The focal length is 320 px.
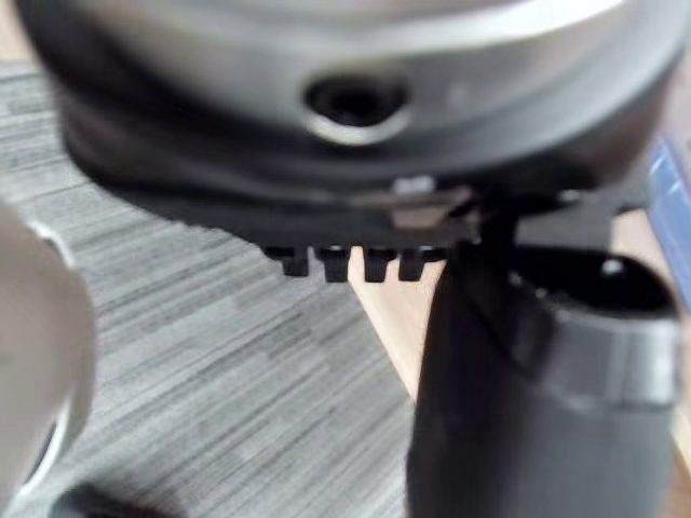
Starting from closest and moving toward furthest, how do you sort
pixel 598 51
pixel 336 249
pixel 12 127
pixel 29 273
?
1. pixel 598 51
2. pixel 336 249
3. pixel 29 273
4. pixel 12 127

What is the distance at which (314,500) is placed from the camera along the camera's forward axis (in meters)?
0.499

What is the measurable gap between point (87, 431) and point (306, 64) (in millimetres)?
524

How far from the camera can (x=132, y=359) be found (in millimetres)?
424

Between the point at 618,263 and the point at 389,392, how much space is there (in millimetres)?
572

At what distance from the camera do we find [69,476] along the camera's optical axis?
38.2 centimetres

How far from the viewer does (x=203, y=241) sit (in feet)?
1.568

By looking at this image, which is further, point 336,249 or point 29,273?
point 29,273

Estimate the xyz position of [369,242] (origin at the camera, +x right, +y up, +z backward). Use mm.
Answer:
(3, 9, -72)

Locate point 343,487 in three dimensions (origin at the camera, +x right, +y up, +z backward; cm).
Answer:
(-2.3, -33.0, -52.1)

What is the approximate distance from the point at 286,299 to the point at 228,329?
0.320 ft

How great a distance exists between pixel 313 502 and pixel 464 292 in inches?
22.19

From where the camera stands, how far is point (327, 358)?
0.537 meters

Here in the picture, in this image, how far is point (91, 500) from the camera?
0.388m

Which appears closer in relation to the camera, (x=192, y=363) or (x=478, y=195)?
(x=478, y=195)

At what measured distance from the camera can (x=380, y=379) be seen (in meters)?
0.575

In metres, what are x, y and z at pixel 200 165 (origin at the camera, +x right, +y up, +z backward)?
(-0.024, 0.018, -0.049)

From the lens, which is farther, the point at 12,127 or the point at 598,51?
the point at 12,127

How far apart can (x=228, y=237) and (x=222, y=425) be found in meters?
0.274

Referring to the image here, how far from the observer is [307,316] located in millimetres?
531

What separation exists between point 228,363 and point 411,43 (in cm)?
49.7

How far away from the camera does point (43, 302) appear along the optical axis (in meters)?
0.172

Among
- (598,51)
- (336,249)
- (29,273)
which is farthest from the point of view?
(29,273)
